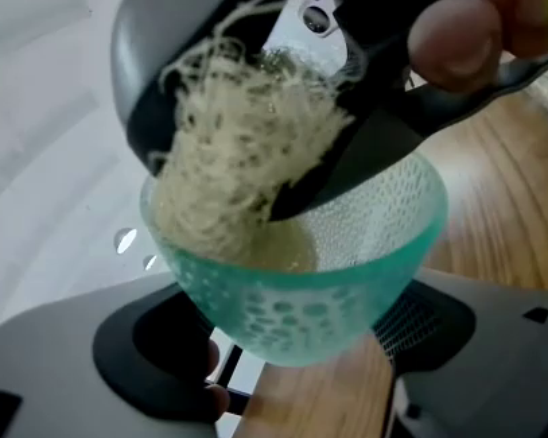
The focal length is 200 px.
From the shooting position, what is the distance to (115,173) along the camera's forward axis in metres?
3.33

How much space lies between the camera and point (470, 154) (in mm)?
235

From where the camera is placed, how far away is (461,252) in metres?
0.21

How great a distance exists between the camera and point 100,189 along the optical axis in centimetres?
317.8

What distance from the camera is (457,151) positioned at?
0.26 meters

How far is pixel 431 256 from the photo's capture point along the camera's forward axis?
0.24m

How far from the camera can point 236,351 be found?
0.54 metres

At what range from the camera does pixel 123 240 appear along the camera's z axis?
3.11 m

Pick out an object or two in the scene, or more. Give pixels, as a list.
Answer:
- teal dimpled cup (303,279)
